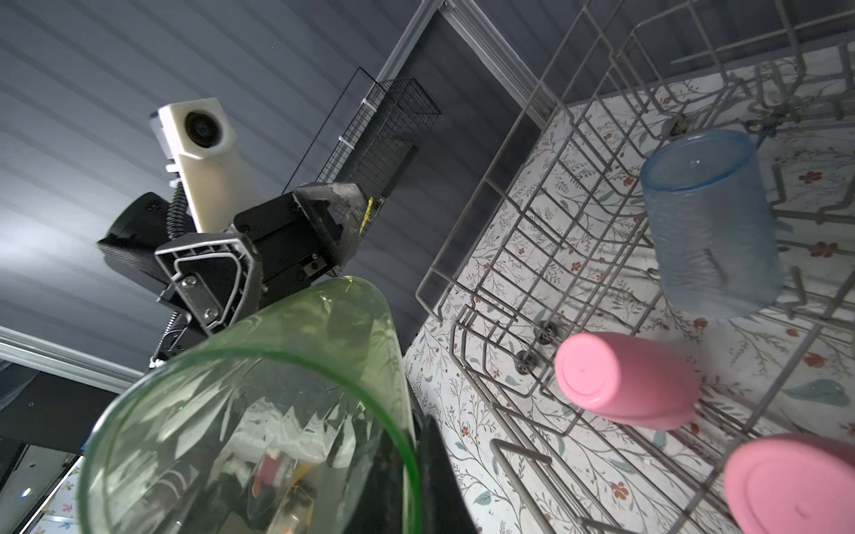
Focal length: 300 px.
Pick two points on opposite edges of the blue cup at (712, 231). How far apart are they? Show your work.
Real size ≈ 15.4 cm
Edge pixels: (692, 135), (731, 317)
Size in the image = √((731 - 692)² + (317 - 135)²) = 186 px
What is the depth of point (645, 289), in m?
0.381
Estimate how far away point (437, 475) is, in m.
0.069
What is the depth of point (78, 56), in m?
0.501
